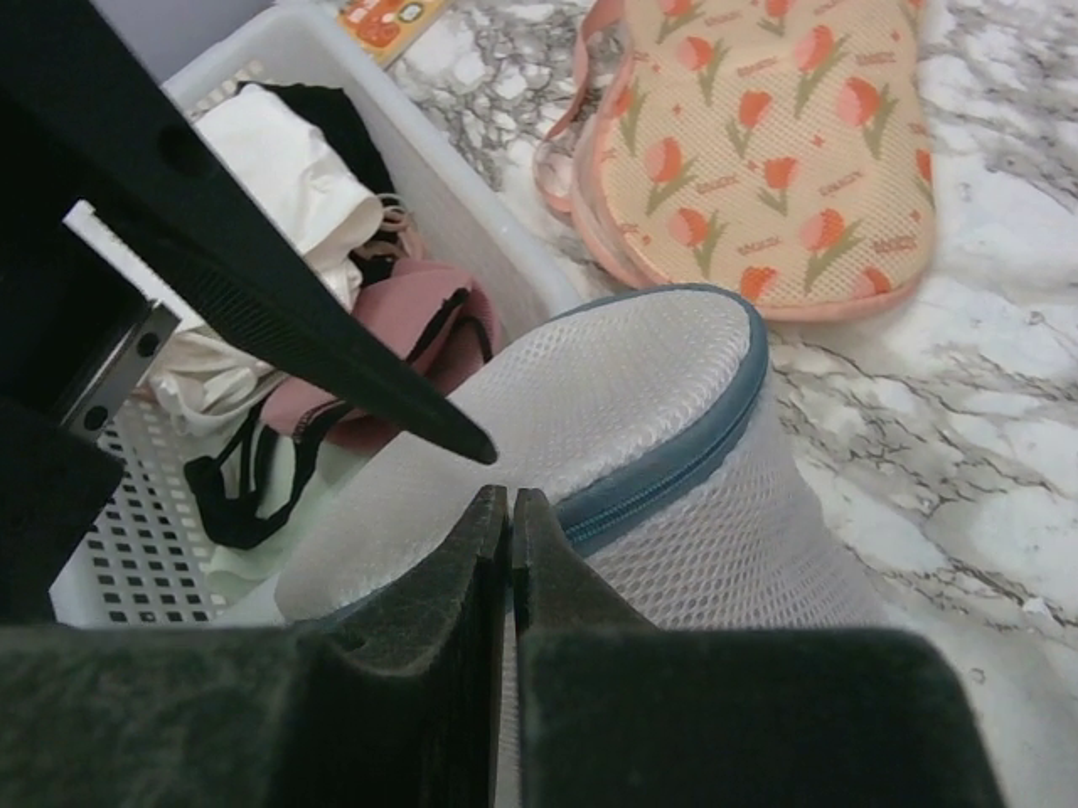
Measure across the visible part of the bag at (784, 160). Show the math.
Actual size ≈ 22.7 cm
Edge pixels: (536, 160), (930, 160)
Apparent size = 930 − 536 = 394 px
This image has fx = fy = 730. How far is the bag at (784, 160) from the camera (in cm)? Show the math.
Distance = focal length × actual size / apparent size = 730 × 22.7 / 394 = 42.1 cm
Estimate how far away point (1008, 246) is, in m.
0.355
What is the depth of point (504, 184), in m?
0.474
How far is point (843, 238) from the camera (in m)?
0.355
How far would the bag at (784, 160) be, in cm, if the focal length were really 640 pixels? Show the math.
Distance = focal length × actual size / apparent size = 640 × 22.7 / 394 = 36.9 cm
